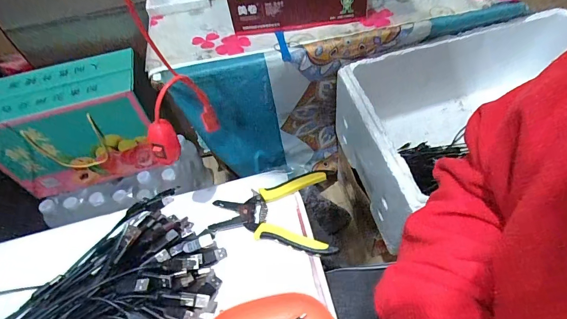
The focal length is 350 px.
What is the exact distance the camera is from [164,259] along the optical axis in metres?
0.378

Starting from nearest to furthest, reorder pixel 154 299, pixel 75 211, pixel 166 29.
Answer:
pixel 154 299 < pixel 166 29 < pixel 75 211

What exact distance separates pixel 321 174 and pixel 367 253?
50.0 cm

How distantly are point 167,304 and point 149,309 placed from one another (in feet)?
0.054

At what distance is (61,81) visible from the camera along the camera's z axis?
735 mm

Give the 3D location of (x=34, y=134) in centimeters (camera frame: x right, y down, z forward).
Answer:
(-49.2, -5.0, 71.6)

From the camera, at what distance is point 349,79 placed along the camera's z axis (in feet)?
2.138

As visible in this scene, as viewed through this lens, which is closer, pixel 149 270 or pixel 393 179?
pixel 149 270

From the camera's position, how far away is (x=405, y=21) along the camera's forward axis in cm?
63.3

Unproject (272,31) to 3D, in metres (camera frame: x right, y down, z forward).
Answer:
(-0.019, -0.239, 0.643)

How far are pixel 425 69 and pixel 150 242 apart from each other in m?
0.627

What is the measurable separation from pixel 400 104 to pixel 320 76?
234mm

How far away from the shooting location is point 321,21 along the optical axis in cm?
63.7

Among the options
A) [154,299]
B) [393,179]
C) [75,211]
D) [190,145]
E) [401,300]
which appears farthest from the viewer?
[190,145]

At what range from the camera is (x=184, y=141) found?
0.935m

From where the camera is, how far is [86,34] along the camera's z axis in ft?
2.352

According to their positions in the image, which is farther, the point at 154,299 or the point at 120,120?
the point at 120,120

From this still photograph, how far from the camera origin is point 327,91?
0.724m

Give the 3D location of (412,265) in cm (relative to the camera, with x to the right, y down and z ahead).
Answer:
(11.9, 9.6, 31.2)

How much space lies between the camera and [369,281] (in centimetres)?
41.3

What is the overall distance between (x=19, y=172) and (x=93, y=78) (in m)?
0.265

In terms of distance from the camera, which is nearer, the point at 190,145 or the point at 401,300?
the point at 401,300

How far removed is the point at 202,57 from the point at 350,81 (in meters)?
0.274
